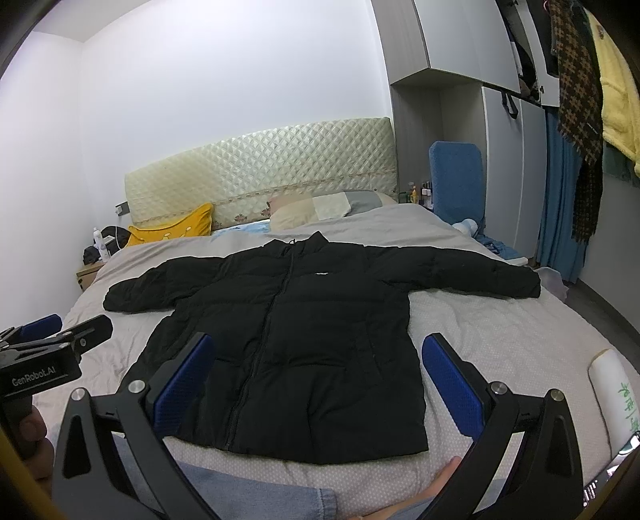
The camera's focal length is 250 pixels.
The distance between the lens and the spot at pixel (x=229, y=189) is 128.1 cm.
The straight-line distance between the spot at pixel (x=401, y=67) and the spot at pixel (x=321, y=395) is 144.1 cm.
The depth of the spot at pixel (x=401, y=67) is 93.2 cm.
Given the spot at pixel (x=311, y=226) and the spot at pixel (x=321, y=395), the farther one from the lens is the spot at pixel (x=311, y=226).
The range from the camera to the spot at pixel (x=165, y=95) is 102.1 cm.
